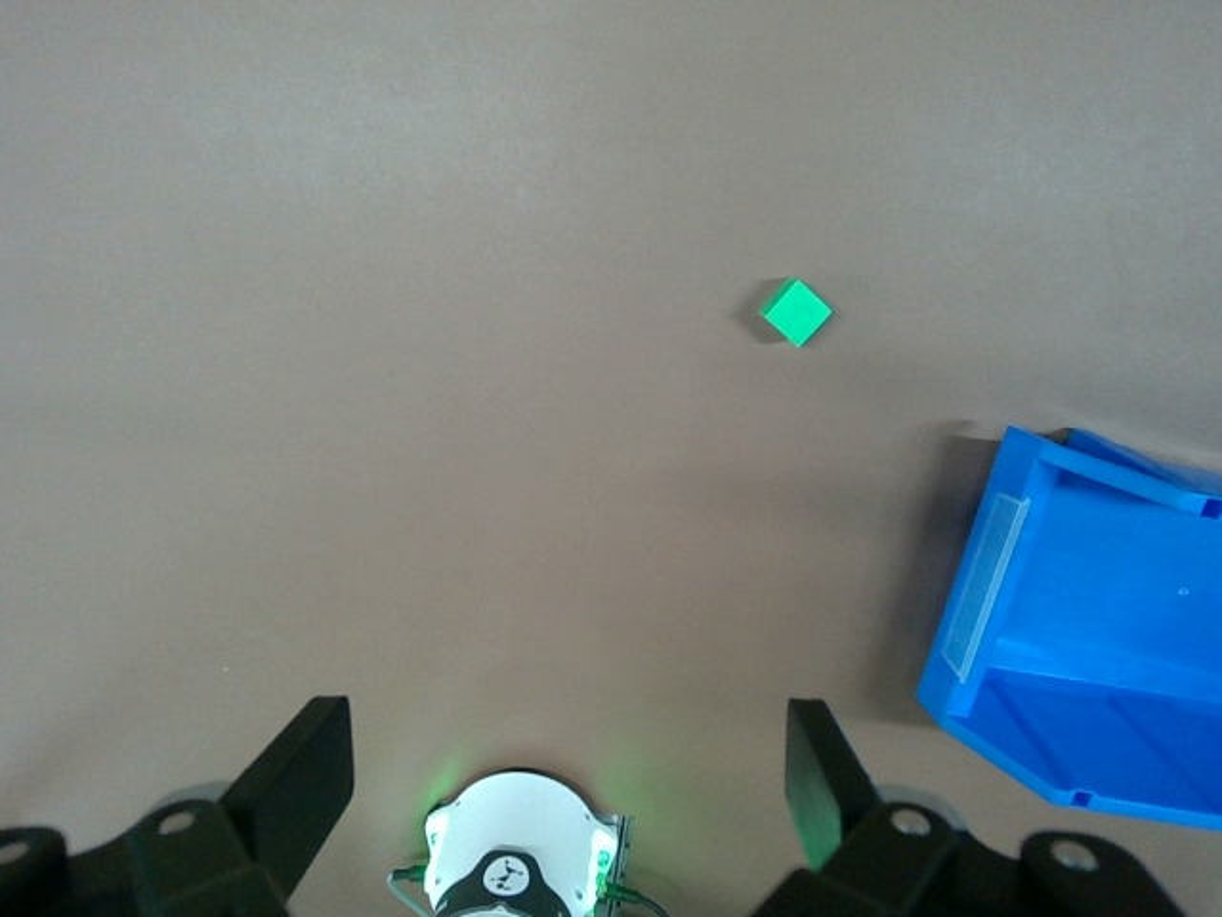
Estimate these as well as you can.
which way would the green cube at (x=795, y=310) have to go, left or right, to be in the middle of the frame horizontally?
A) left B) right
A)
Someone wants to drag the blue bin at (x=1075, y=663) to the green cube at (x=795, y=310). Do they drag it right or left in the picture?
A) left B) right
A)
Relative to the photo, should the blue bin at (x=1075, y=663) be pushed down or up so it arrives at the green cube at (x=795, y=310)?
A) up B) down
A)
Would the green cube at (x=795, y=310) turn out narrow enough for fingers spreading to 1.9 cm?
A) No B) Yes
A)
